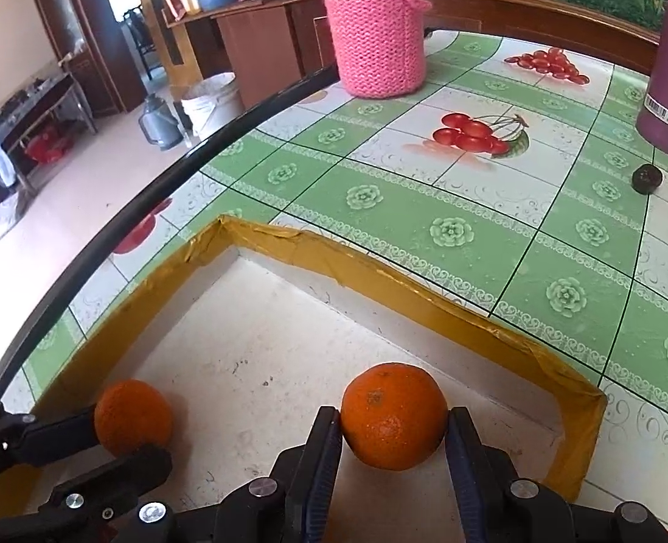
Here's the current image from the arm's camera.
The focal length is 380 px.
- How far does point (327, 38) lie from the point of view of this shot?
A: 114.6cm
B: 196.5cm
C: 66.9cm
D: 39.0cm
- A
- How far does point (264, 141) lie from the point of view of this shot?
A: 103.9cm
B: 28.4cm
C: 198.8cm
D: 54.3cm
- B
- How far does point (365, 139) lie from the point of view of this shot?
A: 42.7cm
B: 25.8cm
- B
